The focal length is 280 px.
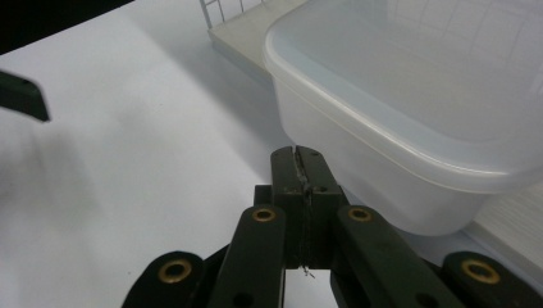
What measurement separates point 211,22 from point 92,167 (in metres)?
0.19

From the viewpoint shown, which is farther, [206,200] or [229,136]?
[229,136]

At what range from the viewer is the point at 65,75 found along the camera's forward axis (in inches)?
11.21

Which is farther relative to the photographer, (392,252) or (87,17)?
(87,17)

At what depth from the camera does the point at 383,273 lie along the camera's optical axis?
51 millimetres

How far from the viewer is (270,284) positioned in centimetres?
5.0

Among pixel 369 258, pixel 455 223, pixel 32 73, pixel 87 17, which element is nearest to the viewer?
pixel 369 258

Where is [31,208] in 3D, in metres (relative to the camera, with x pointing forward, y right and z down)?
(0.194, -0.168, 0.038)

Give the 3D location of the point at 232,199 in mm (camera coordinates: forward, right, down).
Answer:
(179, -25, 29)

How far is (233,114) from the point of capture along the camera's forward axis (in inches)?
8.72

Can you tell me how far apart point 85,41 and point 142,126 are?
0.18m

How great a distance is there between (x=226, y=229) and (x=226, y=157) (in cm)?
5.3

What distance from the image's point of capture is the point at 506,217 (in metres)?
0.13

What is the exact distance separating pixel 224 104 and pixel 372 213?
0.589 feet

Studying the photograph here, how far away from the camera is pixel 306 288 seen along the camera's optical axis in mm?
143

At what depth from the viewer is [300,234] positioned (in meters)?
0.08

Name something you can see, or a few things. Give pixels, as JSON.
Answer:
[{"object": "translucent plastic container", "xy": [410, 128]}]

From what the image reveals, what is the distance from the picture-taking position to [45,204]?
0.19m
